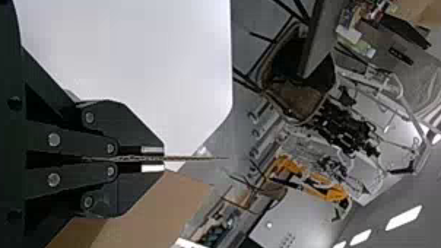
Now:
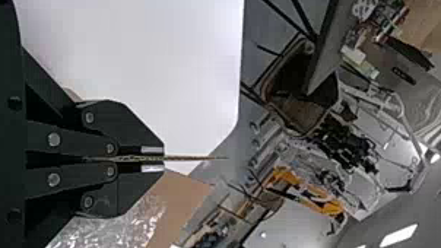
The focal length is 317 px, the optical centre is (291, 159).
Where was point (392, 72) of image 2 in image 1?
[388, 53]
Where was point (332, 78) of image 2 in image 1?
[328, 60]
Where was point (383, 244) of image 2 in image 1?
[388, 227]
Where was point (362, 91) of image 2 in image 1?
[360, 73]
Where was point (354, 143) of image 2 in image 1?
[353, 127]
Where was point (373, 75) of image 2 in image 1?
[369, 54]
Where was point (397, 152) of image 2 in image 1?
[398, 134]
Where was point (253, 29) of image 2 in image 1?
[245, 16]
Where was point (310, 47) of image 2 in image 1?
[304, 31]
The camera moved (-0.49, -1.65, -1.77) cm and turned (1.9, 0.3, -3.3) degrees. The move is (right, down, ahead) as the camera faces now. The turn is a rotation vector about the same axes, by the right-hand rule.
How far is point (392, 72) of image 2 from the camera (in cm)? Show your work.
In image 1: (388, 53)
Lens distortion: small
Corrected for the turn = (388, 53) rotated by (-1.9, -0.3, 3.3) degrees = (391, 70)
Disparity in y = 70 - 72 = -2 px, too small to triangulate
Depth by eye ≈ 439.0 cm
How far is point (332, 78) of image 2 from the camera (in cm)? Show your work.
In image 1: (328, 60)
Lens distortion: small
Corrected for the turn = (328, 60) rotated by (-1.9, -0.3, 3.3) degrees = (331, 74)
Disparity in y = 74 - 78 = -4 px, too small to triangulate
Depth by eye ≈ 198.4 cm
